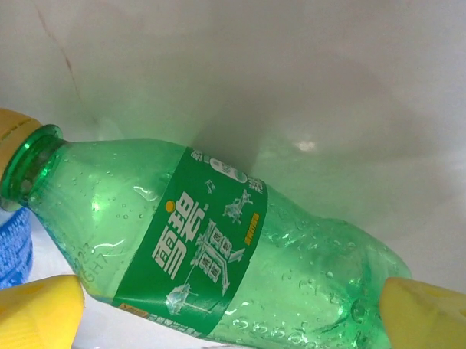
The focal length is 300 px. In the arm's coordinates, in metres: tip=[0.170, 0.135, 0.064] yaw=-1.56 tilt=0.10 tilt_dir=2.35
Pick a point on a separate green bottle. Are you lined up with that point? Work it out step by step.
Separate green bottle: pixel (179, 240)
Where the gripper would land: (232, 291)
Offset right in the image: about -0.015 m
Offset up in the image: about 0.021 m
Image right, in the arm's axes = (cos(yaw), sin(yaw)) = (cos(-1.56), sin(-1.56)) = (0.011, -1.000)
Image up, in the arm's axes = (-sin(yaw), cos(yaw)) = (1.000, 0.011)
Move = offset right * image right + offset up * image up = -0.015 * (0.011, -1.000) + 0.021 * (1.000, 0.011) = (0.021, 0.015) m
Target = tip + move = (0.170, 0.135) + (0.021, 0.015) = (0.191, 0.150) m
Length of the move = sqrt(0.021^2 + 0.015^2) = 0.026 m
Lined up (within 0.02 m)? 0.026 >= 0.02, so no
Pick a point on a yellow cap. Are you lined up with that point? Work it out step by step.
Yellow cap: pixel (8, 128)
Where the gripper would land: (232, 291)
Offset right in the image: about -0.075 m
Offset up in the image: about 0.044 m
Image right, in the arm's axes = (cos(yaw), sin(yaw)) = (cos(-1.56), sin(-1.56)) = (0.011, -1.000)
Image up, in the arm's axes = (-sin(yaw), cos(yaw)) = (1.000, 0.011)
Move = offset right * image right + offset up * image up = -0.075 * (0.011, -1.000) + 0.044 * (1.000, 0.011) = (0.043, 0.075) m
Target = tip + move = (0.170, 0.135) + (0.043, 0.075) = (0.213, 0.210) m
Length of the move = sqrt(0.043^2 + 0.075^2) = 0.086 m
Lined up (within 0.02 m)? 0.086 >= 0.02, so no
